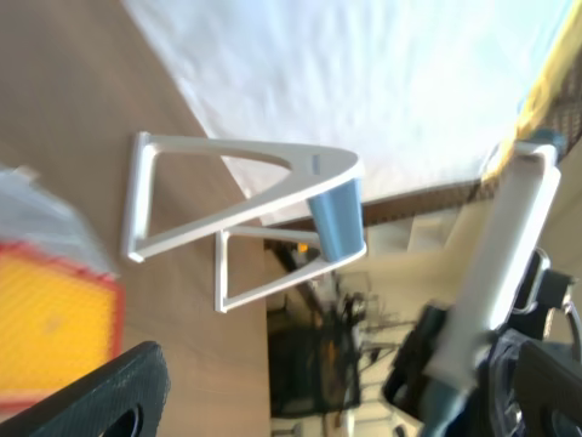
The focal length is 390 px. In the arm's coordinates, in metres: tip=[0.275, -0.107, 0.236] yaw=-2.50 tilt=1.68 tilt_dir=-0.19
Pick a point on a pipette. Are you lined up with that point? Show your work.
Pipette: at (494, 273)
Spot straight below the gripper: left of the picture
Offset right in the picture ≈ -0.032 m, after correcting for the viewing angle (in raw pixels, the point is right of the landing spot)
Offset up in the picture ≈ 0.154 m
Picture right, in the arm's axes = (cos(yaw), sin(yaw)) = (cos(-2.50), sin(-2.50)) = (-0.801, -0.598)
Picture up, in the arm's axes = (-sin(yaw), cos(yaw)) = (0.598, -0.801)
Move = offset right × picture right + offset up × picture up = -0.032 × (-0.801, -0.598) + 0.154 × (0.598, -0.801) = (0.118, -0.104) m
Goal = tip + move = (0.275, -0.107) + (0.118, -0.104) = (0.393, -0.211) m
Length of the move = √(0.118² + (-0.104)²) = 0.157 m
Lined up (within 0.02 m)? 0.157 ≥ 0.02, so no
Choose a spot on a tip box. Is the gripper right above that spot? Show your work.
Tip box: at (30, 322)
Spot straight below the gripper: left of the picture
Offset right in the picture ≈ -0.038 m, after correcting for the viewing angle (in raw pixels, the point is right of the landing spot)
Offset up in the picture ≈ 0.126 m
Picture right, in the arm's axes = (cos(yaw), sin(yaw)) = (cos(-2.50), sin(-2.50)) = (-0.801, -0.598)
Picture up, in the arm's axes = (-sin(yaw), cos(yaw)) = (0.598, -0.801)
Move = offset right × picture right + offset up × picture up = -0.038 × (-0.801, -0.598) + 0.126 × (0.598, -0.801) = (0.106, -0.078) m
Goal = tip + move = (0.275, -0.107) + (0.106, -0.078) = (0.381, -0.185) m
Length of the move = √(0.106² + (-0.078)²) = 0.132 m
Lined up (within 0.02 m)? 0.132 ≥ 0.02, so no
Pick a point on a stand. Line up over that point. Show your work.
Stand: at (261, 204)
Spot straight below the gripper: left of the picture
Offset right in the picture ≈ -0.160 m, after correcting for the viewing angle (in raw pixels, the point is right of the landing spot)
Offset up in the picture ≈ 0.313 m
Picture right, in the arm's axes = (cos(yaw), sin(yaw)) = (cos(-2.50), sin(-2.50)) = (-0.801, -0.598)
Picture up, in the arm's axes = (-sin(yaw), cos(yaw)) = (0.598, -0.801)
Move = offset right × picture right + offset up × picture up = -0.160 × (-0.801, -0.598) + 0.313 × (0.598, -0.801) = (0.315, -0.155) m
Goal = tip + move = (0.275, -0.107) + (0.315, -0.155) = (0.590, -0.262) m
Length of the move = √(0.315² + (-0.155)²) = 0.351 m
Lined up to begin with (within 0.02 m)? 0.351 ≥ 0.02, so no
